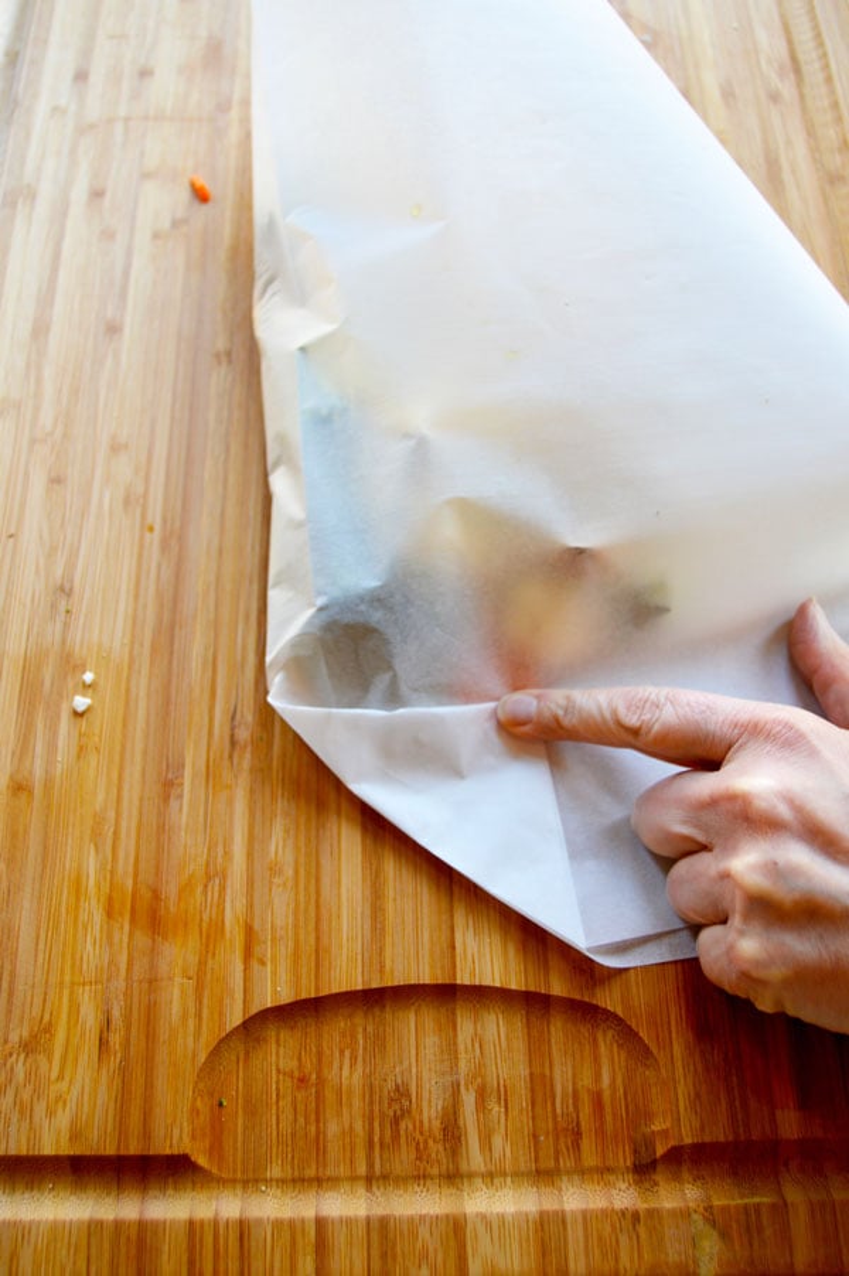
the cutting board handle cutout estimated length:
130 millimeters
